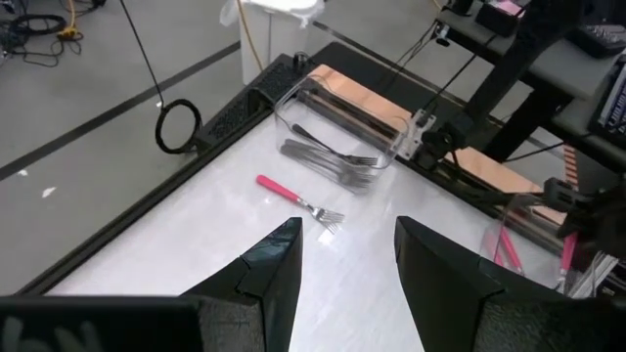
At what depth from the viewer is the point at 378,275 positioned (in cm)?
56.9

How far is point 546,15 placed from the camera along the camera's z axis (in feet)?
1.411

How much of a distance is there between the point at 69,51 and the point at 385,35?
2.384 metres

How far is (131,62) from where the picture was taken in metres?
2.075

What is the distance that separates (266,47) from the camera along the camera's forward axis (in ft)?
5.895

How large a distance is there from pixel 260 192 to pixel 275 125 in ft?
0.618

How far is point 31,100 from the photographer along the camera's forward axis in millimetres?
1753

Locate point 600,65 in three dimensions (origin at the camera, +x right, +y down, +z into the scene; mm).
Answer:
(805, -323, 888)

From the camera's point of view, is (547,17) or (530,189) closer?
(547,17)

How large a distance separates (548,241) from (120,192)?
165.8 centimetres

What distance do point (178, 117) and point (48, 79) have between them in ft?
2.875

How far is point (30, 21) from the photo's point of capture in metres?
2.096

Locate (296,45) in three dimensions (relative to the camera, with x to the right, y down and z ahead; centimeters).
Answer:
(-10.4, -74.1, 175.3)

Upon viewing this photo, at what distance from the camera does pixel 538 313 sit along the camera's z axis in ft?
0.145

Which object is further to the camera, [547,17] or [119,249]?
[119,249]

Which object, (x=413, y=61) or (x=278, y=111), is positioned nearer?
(x=278, y=111)

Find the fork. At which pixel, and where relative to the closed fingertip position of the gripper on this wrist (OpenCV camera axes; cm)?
(294, 197), offset (-5.1, 1.6, 51.6)

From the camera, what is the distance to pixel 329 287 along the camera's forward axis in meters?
0.541
